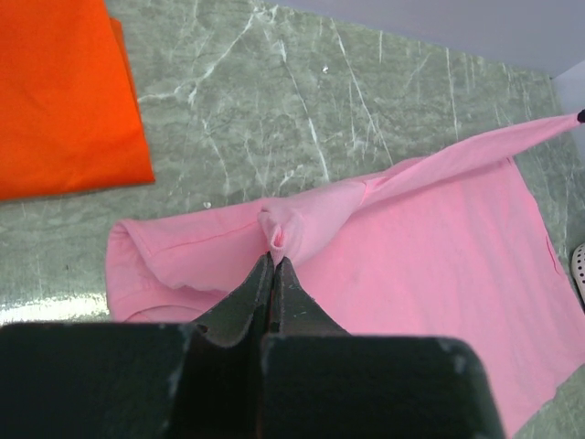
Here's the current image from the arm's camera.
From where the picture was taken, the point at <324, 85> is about 46.0 cm away.
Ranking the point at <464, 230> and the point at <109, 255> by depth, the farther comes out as the point at <464, 230>.
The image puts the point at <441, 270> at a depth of 45.6 cm.
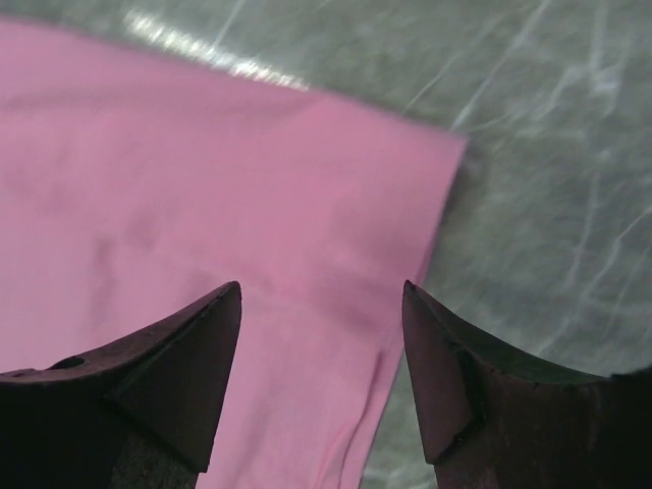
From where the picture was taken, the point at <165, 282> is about 23.1 cm away.
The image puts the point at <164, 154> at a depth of 21.3 cm.
